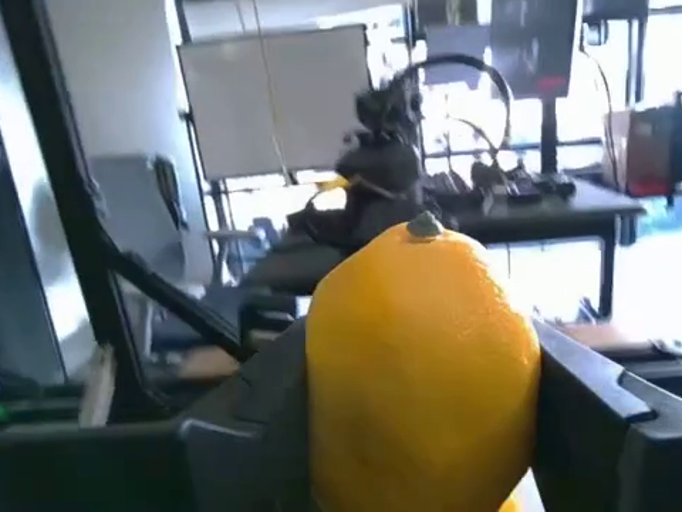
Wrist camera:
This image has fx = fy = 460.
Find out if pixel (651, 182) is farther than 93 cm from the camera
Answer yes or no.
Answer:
yes
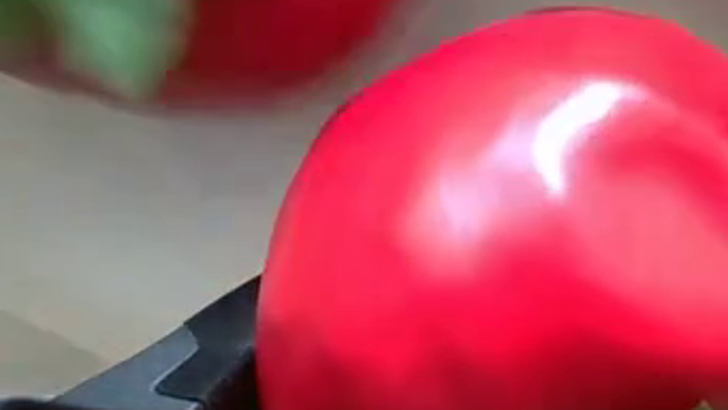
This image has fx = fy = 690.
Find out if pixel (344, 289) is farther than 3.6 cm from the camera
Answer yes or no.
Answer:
yes
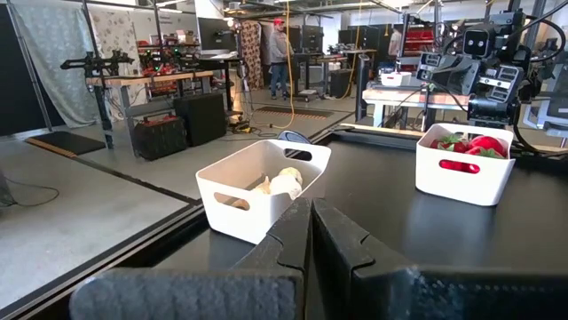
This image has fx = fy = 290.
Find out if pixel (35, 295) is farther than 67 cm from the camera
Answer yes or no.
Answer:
no
